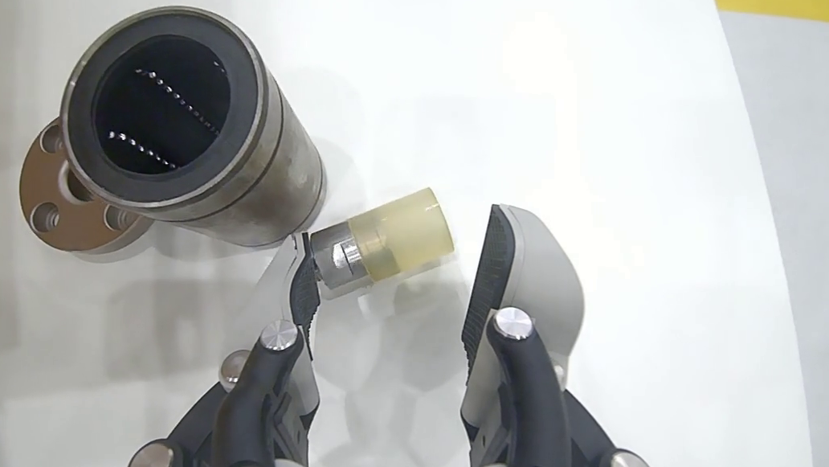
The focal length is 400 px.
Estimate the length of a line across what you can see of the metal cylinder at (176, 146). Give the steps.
Actual size: about 5.0 cm
Edges: (96, 195), (277, 86)
Apparent size = sqrt((277 - 96)^2 + (195 - 86)^2) = 211 px
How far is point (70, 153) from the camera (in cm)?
9.3
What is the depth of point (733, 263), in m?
0.15
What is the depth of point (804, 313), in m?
0.73
